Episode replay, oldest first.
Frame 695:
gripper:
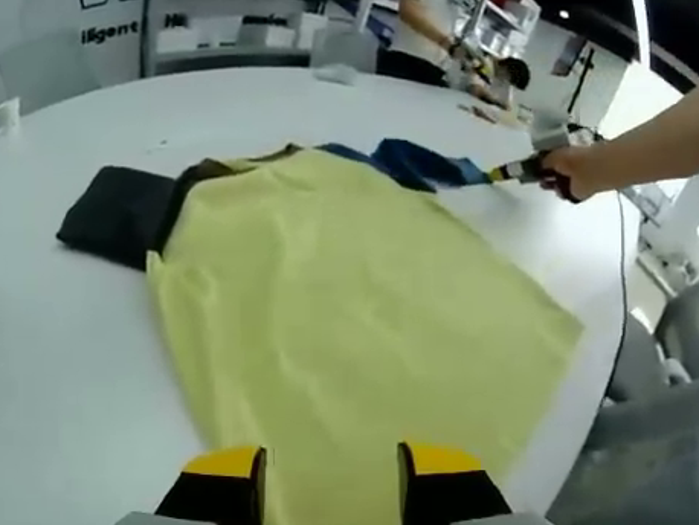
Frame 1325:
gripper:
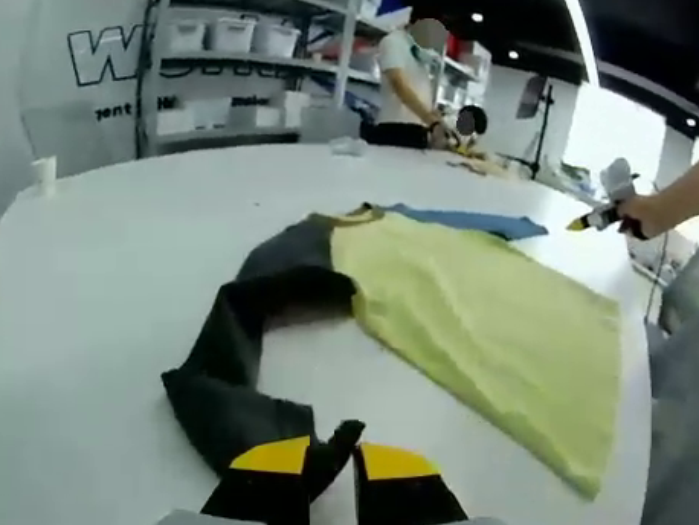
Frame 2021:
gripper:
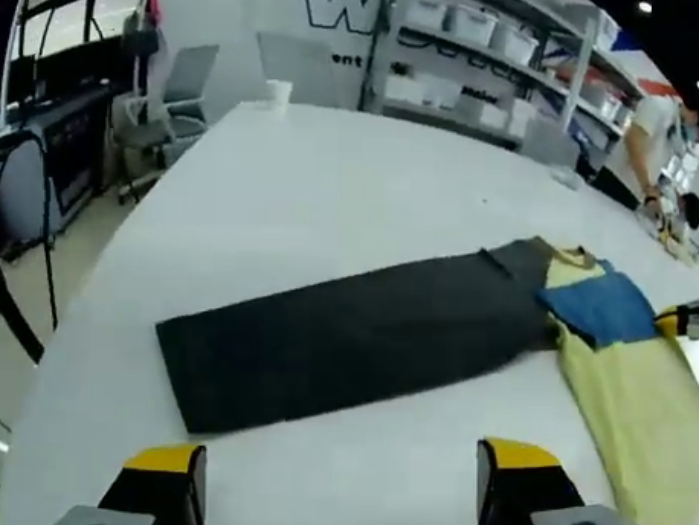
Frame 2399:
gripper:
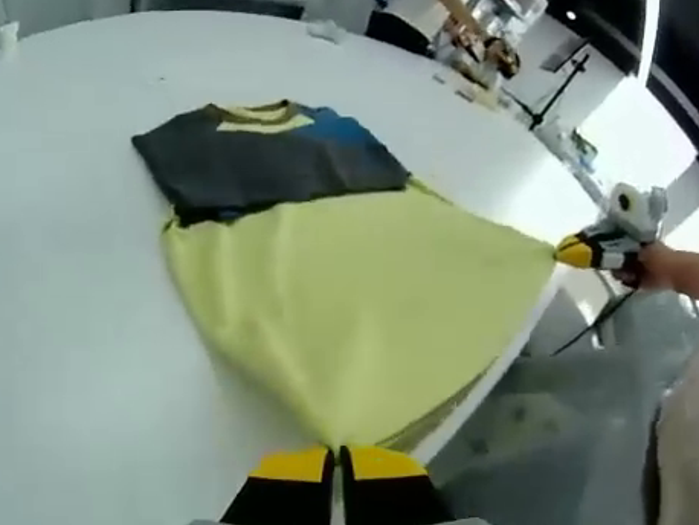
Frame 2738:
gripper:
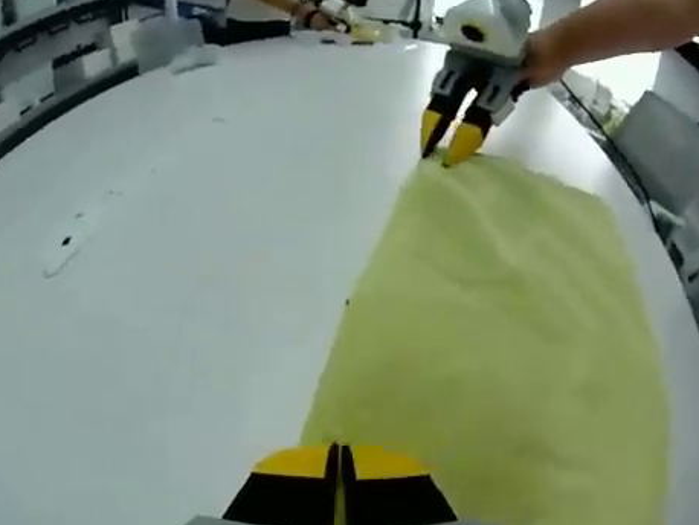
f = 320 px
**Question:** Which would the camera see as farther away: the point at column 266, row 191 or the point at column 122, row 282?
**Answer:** I'd go with the point at column 266, row 191.

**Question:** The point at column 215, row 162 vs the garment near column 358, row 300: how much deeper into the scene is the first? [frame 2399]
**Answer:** Depth difference is 2.1 inches.

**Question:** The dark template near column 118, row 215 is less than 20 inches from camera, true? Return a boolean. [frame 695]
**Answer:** true

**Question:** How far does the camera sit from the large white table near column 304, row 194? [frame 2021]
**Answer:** The depth is 14.7 inches.

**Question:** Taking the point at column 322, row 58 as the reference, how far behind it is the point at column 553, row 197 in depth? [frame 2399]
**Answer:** By about 7.1 inches.

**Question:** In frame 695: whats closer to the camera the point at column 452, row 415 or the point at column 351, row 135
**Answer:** the point at column 452, row 415

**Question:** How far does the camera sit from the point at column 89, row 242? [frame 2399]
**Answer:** The camera is 8.0 inches from the point at column 89, row 242.

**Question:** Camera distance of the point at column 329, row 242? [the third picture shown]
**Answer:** Depth: 11.9 inches.

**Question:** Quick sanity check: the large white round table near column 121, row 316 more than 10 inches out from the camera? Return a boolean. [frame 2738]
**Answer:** false

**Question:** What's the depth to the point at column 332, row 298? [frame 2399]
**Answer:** Roughly 9.6 inches from the viewpoint.

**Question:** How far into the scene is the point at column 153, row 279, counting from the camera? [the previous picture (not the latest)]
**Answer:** Looks like 8.4 inches.

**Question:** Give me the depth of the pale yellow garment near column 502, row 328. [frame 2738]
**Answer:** Estimated at 6.2 inches.

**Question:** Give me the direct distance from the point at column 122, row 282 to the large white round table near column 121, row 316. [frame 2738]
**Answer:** It's about 1.0 inches.

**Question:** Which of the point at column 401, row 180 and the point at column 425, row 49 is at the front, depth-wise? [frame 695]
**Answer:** The point at column 401, row 180 is nearer the lens.

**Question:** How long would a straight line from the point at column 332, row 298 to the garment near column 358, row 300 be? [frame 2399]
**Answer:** About 0.8 inches apart.

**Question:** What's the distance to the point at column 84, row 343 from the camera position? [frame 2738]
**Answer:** Estimated at 5.1 inches.

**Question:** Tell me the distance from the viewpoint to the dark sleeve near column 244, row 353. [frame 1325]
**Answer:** That's 7.6 inches.

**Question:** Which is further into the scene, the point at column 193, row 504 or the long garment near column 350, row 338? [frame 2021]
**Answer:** My answer is the long garment near column 350, row 338.

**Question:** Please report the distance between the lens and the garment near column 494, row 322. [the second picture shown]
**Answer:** 11.4 inches.

